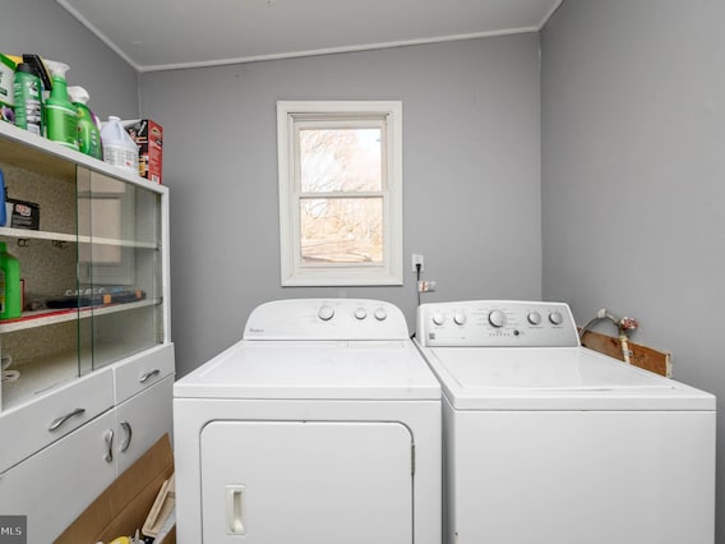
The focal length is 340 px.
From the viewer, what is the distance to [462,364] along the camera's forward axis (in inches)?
45.5

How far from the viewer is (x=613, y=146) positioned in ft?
4.65

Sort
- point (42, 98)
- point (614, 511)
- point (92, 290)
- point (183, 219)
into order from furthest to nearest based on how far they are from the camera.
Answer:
point (183, 219)
point (92, 290)
point (42, 98)
point (614, 511)

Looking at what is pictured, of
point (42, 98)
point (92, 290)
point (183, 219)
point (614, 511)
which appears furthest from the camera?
point (183, 219)

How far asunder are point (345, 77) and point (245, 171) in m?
0.78

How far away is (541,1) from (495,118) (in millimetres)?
535

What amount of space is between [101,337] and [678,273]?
2.11m

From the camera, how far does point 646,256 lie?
1268mm

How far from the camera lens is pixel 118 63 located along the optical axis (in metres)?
1.76

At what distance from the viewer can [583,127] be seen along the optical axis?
1597 millimetres

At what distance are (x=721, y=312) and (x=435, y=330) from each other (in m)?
0.85

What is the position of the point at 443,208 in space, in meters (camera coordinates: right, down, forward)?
(0.46, -0.36, 1.97)

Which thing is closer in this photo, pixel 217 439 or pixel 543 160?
pixel 217 439

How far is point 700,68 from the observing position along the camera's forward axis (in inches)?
41.7

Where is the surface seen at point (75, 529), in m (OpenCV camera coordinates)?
(-0.90, 0.81, 1.03)

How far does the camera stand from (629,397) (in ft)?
2.83

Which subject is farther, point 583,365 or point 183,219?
point 183,219

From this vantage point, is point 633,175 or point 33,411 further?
point 633,175

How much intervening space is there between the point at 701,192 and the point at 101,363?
2.12m

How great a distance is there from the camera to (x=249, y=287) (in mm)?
1953

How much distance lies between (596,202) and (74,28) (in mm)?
2482

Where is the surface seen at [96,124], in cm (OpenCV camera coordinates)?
(-107, -59, 132)

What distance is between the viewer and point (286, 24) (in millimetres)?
1665
